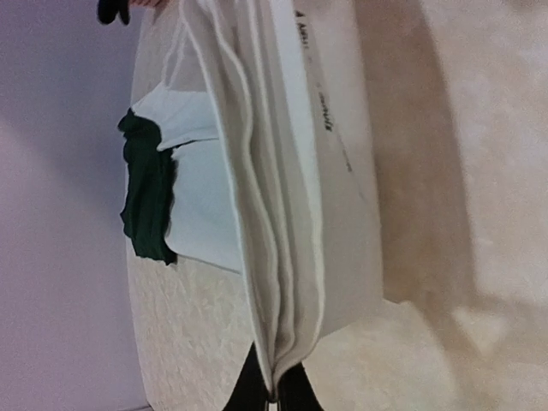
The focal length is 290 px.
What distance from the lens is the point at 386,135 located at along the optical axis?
15.8 cm

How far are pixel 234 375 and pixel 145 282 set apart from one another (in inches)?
10.88

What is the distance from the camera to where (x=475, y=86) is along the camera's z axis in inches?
4.60

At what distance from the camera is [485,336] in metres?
0.11

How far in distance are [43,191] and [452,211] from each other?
26.58 inches

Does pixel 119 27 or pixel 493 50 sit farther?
pixel 119 27

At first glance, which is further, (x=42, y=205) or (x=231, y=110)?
(x=42, y=205)

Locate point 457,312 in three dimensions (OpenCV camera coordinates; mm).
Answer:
(98, 59, 124)

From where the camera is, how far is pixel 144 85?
0.50 m

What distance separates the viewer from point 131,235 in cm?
47.6

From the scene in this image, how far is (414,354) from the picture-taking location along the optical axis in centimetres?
14.0

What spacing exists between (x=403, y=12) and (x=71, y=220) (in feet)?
2.17

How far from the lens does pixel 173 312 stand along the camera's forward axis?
385mm

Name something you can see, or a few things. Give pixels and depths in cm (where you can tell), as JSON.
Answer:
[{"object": "white cloth", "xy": [282, 215]}, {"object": "green shirt", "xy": [147, 201], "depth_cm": 40.9}]

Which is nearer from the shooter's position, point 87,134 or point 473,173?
point 473,173

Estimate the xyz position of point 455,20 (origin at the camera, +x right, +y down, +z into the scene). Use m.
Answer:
(0.103, -0.102, 0.119)

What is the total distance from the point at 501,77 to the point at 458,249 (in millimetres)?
92

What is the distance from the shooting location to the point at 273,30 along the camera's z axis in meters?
0.09
